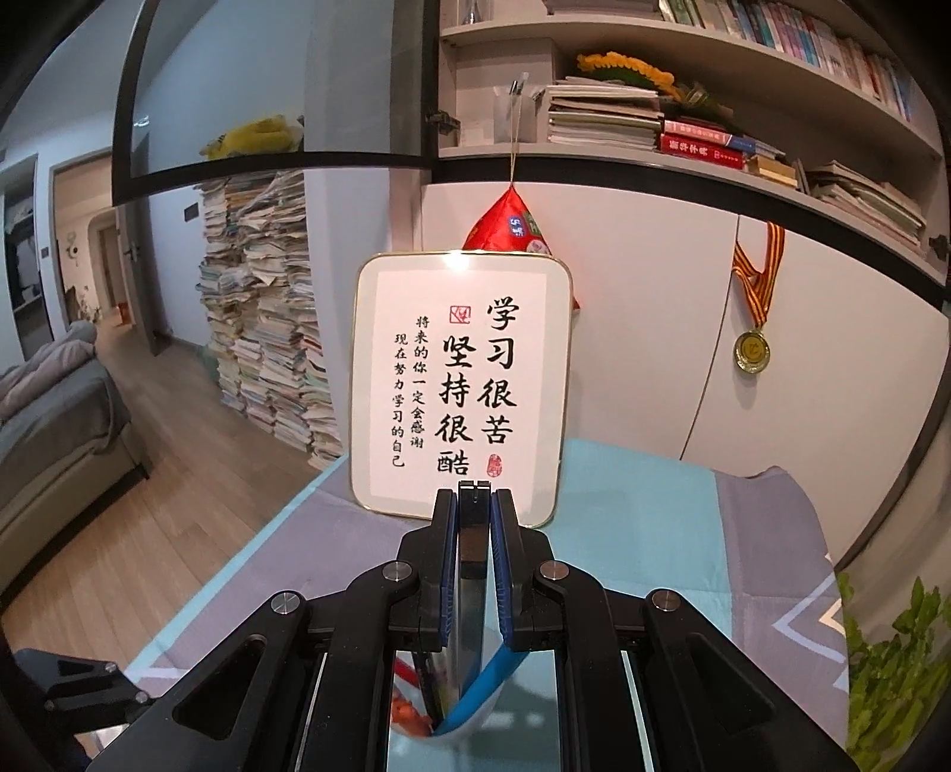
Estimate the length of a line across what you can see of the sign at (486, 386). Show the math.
Real size ≈ 19.1 cm
Edges: (351, 377), (564, 392)
Size in pixels = √((564 − 351)² + (392 − 377)²) = 214 px
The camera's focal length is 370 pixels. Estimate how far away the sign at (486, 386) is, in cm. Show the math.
Depth = focal length × real size ÷ size in pixels = 370 × 19.1 ÷ 214 = 33.0 cm
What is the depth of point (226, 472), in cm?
110.5
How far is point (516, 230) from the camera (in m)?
0.462
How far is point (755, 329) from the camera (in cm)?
42.8
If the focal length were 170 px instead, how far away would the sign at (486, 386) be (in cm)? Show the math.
Depth = focal length × real size ÷ size in pixels = 170 × 19.1 ÷ 214 = 15.2 cm
